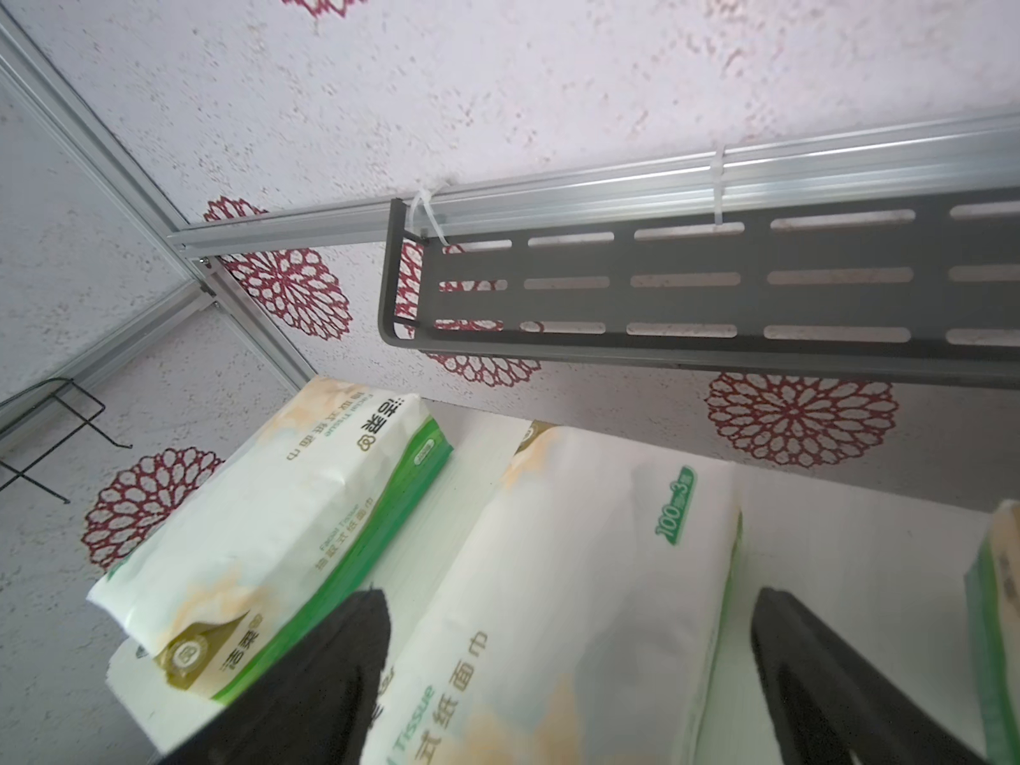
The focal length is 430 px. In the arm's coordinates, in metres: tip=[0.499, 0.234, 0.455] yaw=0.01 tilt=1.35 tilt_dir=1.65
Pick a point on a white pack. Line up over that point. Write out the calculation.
White pack: pixel (559, 649)
Spot straight below the gripper: (602, 667)
Error right in the picture ≈ -0.012 m
Error up in the picture ≈ 0.005 m
Picture right, in the arm's axes = (cos(yaw), sin(yaw)) = (cos(0.01), sin(0.01)) = (1.000, 0.010)
Picture up, in the arm's axes = (-sin(yaw), cos(yaw)) = (-0.010, 1.000)
Move = error right · picture right + error up · picture up = -0.012 · (1.000, 0.010) + 0.005 · (-0.010, 1.000) = (-0.012, 0.005) m
New position = tip + move = (0.499, 0.234) + (-0.012, 0.005) = (0.487, 0.239) m
Length of the move = √((-0.012)² + 0.005²) = 0.013 m
Lined up to begin with (within 0.02 m)? 0.013 < 0.02, so yes
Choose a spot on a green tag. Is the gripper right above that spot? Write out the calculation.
Green tag: pixel (670, 521)
Spot straight below the gripper: (602, 667)
Error right in the picture ≈ 0.024 m
Error up in the picture ≈ 0.036 m
Picture right, in the arm's axes = (cos(yaw), sin(yaw)) = (cos(0.01), sin(0.01)) = (1.000, 0.010)
Picture up, in the arm's axes = (-sin(yaw), cos(yaw)) = (-0.010, 1.000)
Move = error right · picture right + error up · picture up = 0.024 · (1.000, 0.010) + 0.036 · (-0.010, 1.000) = (0.024, 0.036) m
New position = tip + move = (0.499, 0.234) + (0.024, 0.036) = (0.523, 0.270) m
Length of the move = √(0.024² + 0.036²) = 0.043 m
Lined up (within 0.02 m)? 0.043 ≥ 0.02, so no
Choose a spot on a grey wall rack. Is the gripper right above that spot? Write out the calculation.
Grey wall rack: pixel (997, 288)
Spot straight below the gripper: (602, 667)
Error right in the picture ≈ 0.211 m
Error up in the picture ≈ 0.159 m
Picture right, in the arm's axes = (cos(yaw), sin(yaw)) = (cos(0.01), sin(0.01)) = (1.000, 0.010)
Picture up, in the arm's axes = (-sin(yaw), cos(yaw)) = (-0.010, 1.000)
Move = error right · picture right + error up · picture up = 0.211 · (1.000, 0.010) + 0.159 · (-0.010, 1.000) = (0.209, 0.161) m
New position = tip + move = (0.499, 0.234) + (0.209, 0.161) = (0.708, 0.395) m
Length of the move = √(0.209² + 0.161²) = 0.264 m
Lined up (within 0.02 m)? 0.264 ≥ 0.02, so no
